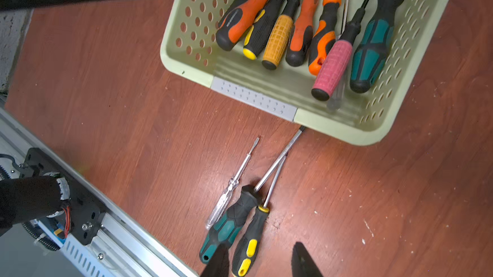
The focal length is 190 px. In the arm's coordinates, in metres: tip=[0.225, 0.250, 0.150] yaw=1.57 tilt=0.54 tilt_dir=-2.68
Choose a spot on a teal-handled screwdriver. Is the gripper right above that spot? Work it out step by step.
Teal-handled screwdriver: pixel (223, 233)
Spot straight below the gripper: (289, 190)
Offset right in the image ≈ -0.076 m
Offset up in the image ≈ -0.046 m
Image right, in the arm's axes = (cos(yaw), sin(yaw)) = (cos(1.57), sin(1.57)) = (0.001, 1.000)
Image up, in the arm's axes = (-sin(yaw), cos(yaw)) = (-1.000, 0.001)
Move = offset right × image right + offset up × image up = -0.076 × (0.001, 1.000) + (-0.046) × (-1.000, 0.001) = (0.046, -0.076) m
Goal = tip + move = (0.225, 0.250) + (0.046, -0.076) = (0.271, 0.174) m
Distance to move = √(0.046² + (-0.076)²) = 0.089 m
Lined up (within 0.02 m)? 0.089 ≥ 0.02, so no
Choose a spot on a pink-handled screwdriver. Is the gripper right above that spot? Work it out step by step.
Pink-handled screwdriver: pixel (337, 59)
Spot straight below the gripper: (289, 190)
Offset right in the image ≈ 0.051 m
Offset up in the image ≈ 0.129 m
Image right, in the arm's axes = (cos(yaw), sin(yaw)) = (cos(1.57), sin(1.57)) = (0.001, 1.000)
Image up, in the arm's axes = (-sin(yaw), cos(yaw)) = (-1.000, 0.001)
Move = offset right × image right + offset up × image up = 0.051 × (0.001, 1.000) + 0.129 × (-1.000, 0.001) = (-0.129, 0.051) m
Goal = tip + move = (0.225, 0.250) + (-0.129, 0.051) = (0.096, 0.301) m
Distance to move = √((-0.129)² + 0.051²) = 0.139 m
Lined up (within 0.02 m)? 0.139 ≥ 0.02, so no
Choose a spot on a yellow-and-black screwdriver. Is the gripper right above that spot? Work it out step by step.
Yellow-and-black screwdriver: pixel (277, 43)
Spot straight below the gripper: (289, 190)
Offset right in the image ≈ -0.010 m
Offset up in the image ≈ 0.162 m
Image right, in the arm's axes = (cos(yaw), sin(yaw)) = (cos(1.57), sin(1.57)) = (0.001, 1.000)
Image up, in the arm's axes = (-sin(yaw), cos(yaw)) = (-1.000, 0.001)
Move = offset right × image right + offset up × image up = -0.010 × (0.001, 1.000) + 0.162 × (-1.000, 0.001) = (-0.162, -0.010) m
Goal = tip + move = (0.225, 0.250) + (-0.162, -0.010) = (0.063, 0.240) m
Distance to move = √((-0.162)² + (-0.010)²) = 0.162 m
Lined up (within 0.02 m)? 0.162 ≥ 0.02, so no
